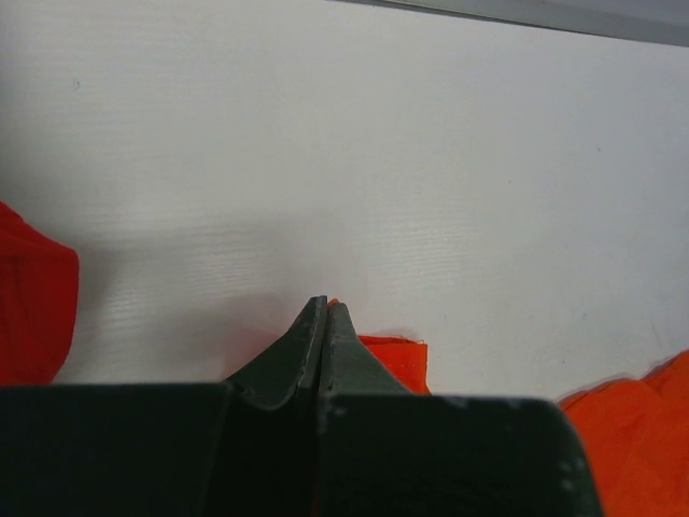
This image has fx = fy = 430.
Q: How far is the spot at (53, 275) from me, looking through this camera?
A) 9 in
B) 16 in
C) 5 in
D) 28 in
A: C) 5 in
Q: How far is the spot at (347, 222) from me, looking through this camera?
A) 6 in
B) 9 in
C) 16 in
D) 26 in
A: B) 9 in
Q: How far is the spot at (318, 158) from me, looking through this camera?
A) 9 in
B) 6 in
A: A) 9 in
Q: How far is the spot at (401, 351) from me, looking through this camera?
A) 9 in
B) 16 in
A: A) 9 in
